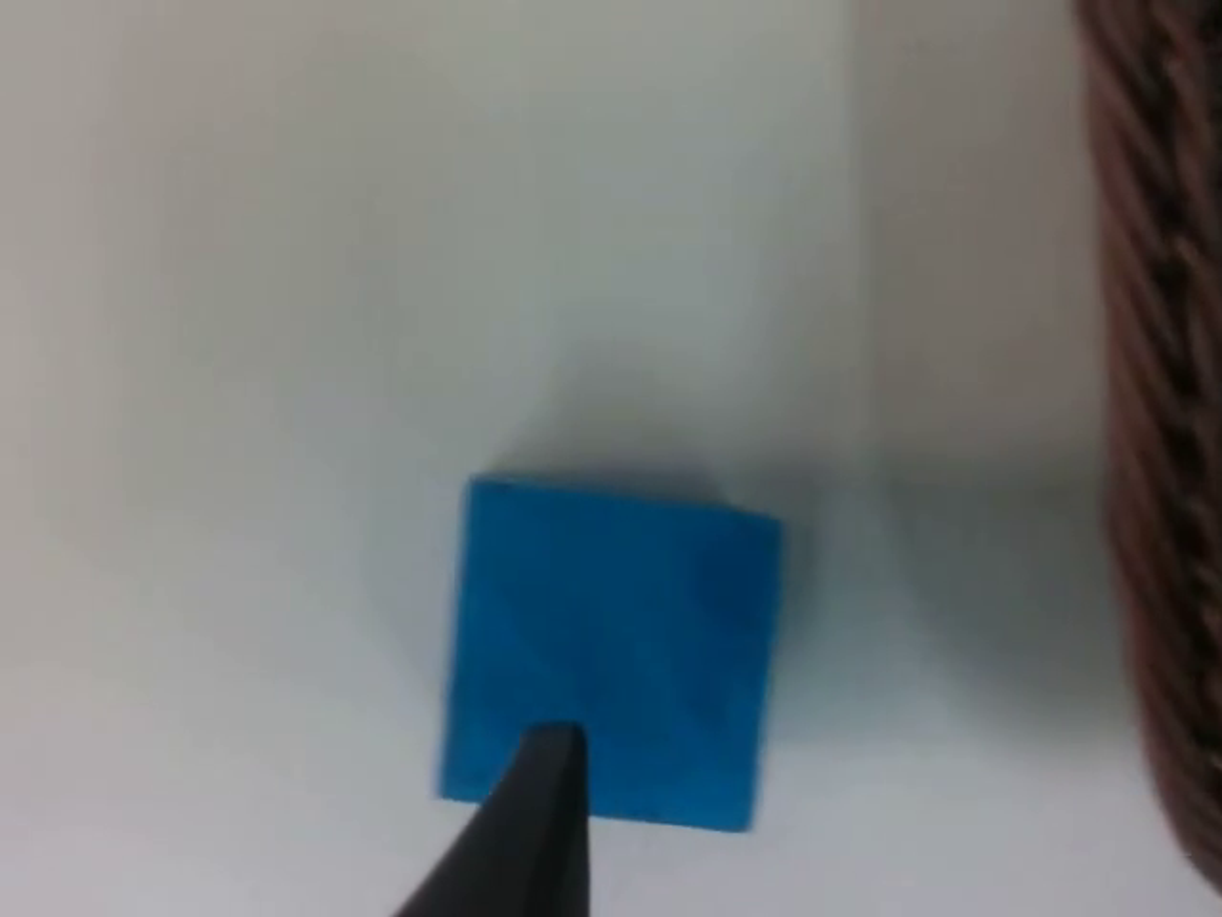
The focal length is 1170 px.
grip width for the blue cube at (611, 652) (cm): 5
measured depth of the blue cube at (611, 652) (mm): 180
